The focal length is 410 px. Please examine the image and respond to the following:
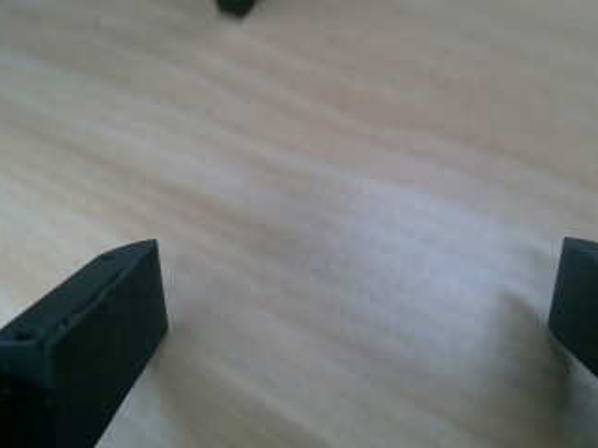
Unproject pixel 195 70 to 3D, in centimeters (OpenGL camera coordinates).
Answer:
(-4.2, 6.3, -16.8)

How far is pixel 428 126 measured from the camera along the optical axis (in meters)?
0.14

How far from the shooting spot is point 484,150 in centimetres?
13.6

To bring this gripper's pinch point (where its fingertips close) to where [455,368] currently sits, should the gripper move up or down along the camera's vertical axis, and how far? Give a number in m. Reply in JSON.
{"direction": "down", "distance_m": 0.033}

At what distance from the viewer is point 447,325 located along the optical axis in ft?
0.39

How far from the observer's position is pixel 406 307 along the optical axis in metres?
0.12

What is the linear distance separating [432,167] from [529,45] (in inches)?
2.67

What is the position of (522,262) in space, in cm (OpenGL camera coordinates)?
(7.0, -1.2, -12.4)

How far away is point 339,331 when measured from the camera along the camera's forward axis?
0.12 m

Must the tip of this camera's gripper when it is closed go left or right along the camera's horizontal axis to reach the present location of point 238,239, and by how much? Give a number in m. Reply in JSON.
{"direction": "left", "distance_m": 0.034}

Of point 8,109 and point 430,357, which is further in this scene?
point 8,109

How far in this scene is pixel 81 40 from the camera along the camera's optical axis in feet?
0.60

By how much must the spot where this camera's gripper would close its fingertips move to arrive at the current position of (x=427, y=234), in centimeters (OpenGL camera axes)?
(2.8, 0.5, -1.9)

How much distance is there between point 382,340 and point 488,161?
0.07 metres

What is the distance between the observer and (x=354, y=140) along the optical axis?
0.473ft

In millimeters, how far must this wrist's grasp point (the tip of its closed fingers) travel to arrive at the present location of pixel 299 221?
31

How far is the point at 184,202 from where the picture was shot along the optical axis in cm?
14.5

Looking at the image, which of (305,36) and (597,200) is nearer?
(597,200)

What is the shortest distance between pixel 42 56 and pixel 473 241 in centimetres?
19.2

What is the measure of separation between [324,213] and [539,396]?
0.08 metres

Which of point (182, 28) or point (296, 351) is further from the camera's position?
point (182, 28)

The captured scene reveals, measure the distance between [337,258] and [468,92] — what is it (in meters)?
0.08

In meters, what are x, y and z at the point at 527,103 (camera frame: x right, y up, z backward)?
(0.082, 0.043, -0.142)

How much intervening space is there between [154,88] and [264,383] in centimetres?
12.2

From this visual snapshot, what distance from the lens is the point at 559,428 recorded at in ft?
0.35
